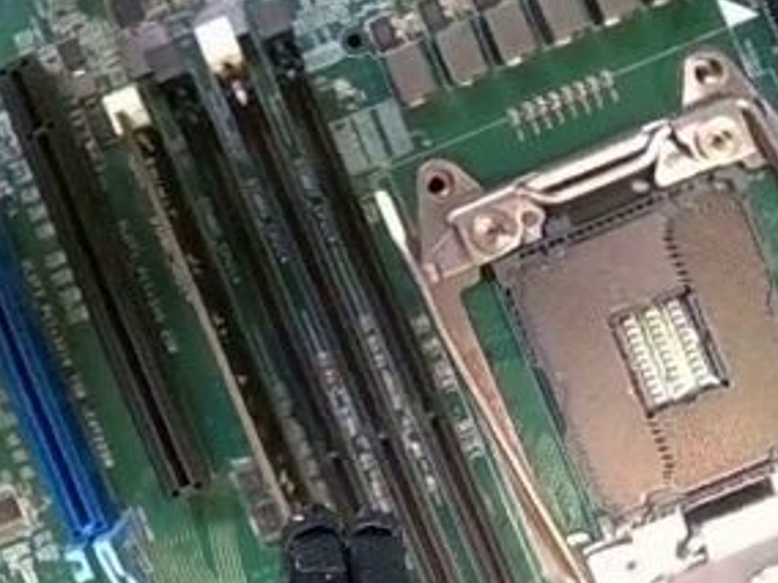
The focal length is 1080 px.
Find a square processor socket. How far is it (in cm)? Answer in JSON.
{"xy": [653, 324], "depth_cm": 21.0}
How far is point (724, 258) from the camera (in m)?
0.209
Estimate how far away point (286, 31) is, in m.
0.194
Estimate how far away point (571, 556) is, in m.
0.204
